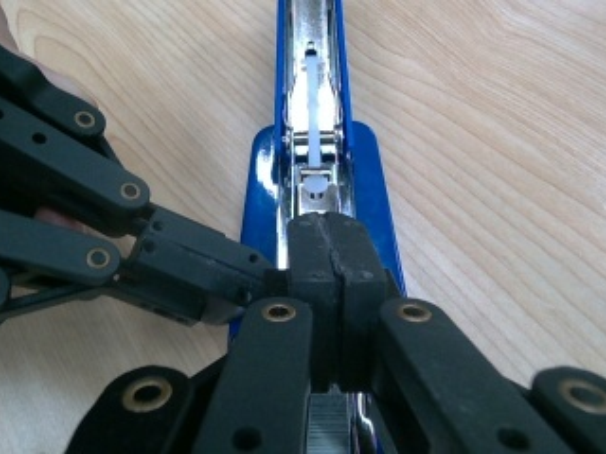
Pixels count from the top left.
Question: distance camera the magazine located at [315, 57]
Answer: About 14.7 centimetres

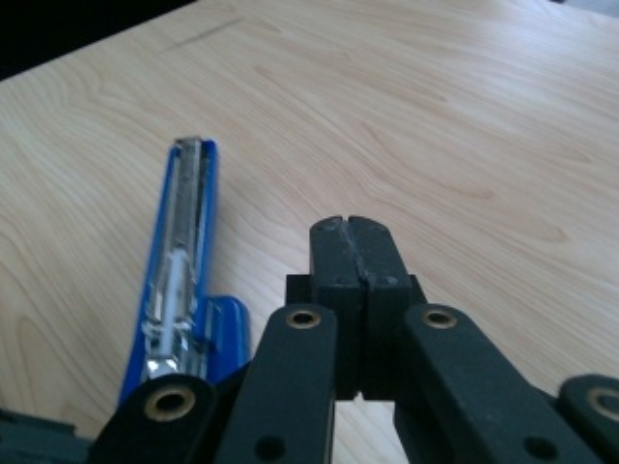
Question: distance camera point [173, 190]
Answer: About 20.2 centimetres

